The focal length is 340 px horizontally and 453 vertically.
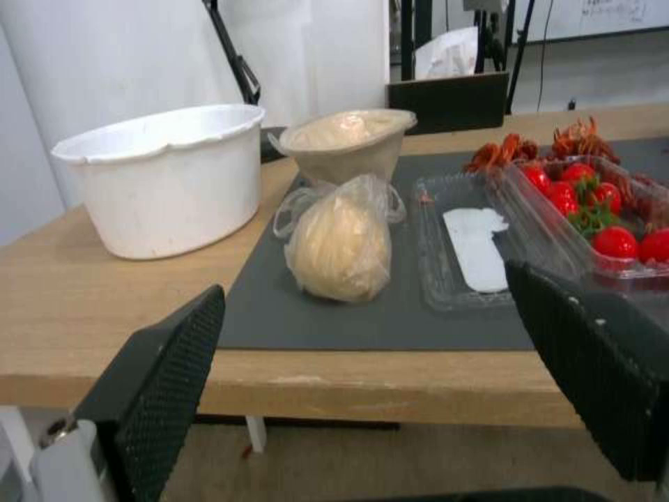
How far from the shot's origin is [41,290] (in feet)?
1.12

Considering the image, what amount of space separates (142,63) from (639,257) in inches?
36.91

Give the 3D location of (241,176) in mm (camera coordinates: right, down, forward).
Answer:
(-104, -66, 382)

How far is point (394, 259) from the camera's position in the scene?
310 millimetres

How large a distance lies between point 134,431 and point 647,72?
3373mm

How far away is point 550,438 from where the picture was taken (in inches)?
40.68

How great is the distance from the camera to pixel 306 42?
0.74 meters

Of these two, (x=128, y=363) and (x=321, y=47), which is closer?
(x=128, y=363)

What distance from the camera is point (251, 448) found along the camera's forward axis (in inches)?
42.88

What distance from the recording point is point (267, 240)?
0.37 metres

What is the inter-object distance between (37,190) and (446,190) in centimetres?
98.4

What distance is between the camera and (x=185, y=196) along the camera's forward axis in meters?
0.34

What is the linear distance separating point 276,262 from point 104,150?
275 millimetres

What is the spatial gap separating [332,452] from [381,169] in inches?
33.20

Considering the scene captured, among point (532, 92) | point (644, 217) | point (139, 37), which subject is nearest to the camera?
point (644, 217)

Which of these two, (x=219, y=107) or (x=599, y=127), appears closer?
(x=219, y=107)

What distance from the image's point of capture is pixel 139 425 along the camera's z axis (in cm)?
6.9

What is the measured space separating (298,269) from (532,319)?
187mm

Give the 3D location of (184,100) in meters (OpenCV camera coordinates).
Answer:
(-0.362, -0.281, 0.816)

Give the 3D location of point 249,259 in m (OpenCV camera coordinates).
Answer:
(-0.085, 0.004, 0.342)

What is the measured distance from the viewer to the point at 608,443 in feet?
0.24

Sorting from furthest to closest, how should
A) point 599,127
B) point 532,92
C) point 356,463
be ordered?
point 532,92 → point 356,463 → point 599,127

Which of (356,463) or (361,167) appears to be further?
(356,463)
